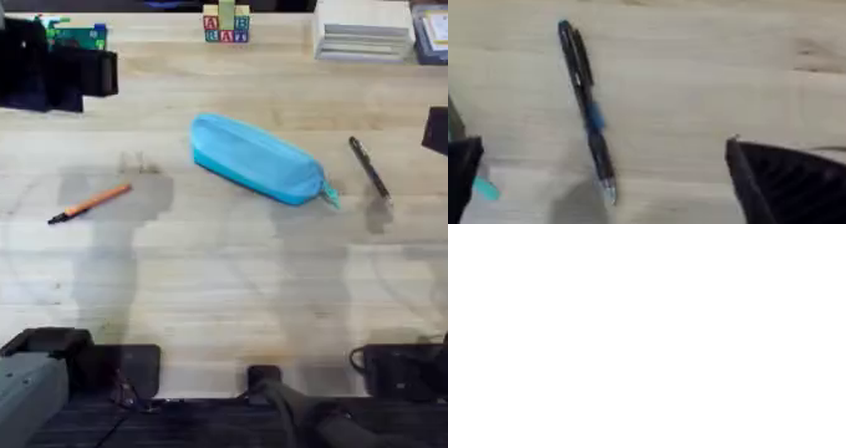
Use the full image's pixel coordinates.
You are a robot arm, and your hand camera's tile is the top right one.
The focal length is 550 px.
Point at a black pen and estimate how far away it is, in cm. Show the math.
Position in the image: (588, 110)
Edges: (566, 20), (615, 203)
Size in pixels = sqrt((615 - 566)^2 + (203 - 20)^2) = 189 px
Real size ≈ 14.5 cm
Distance = focal length * real size / size in pixels = 550 * 14.5 / 189 = 42.2 cm
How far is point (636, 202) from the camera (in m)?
0.404
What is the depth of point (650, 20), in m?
0.437
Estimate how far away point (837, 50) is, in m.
0.426
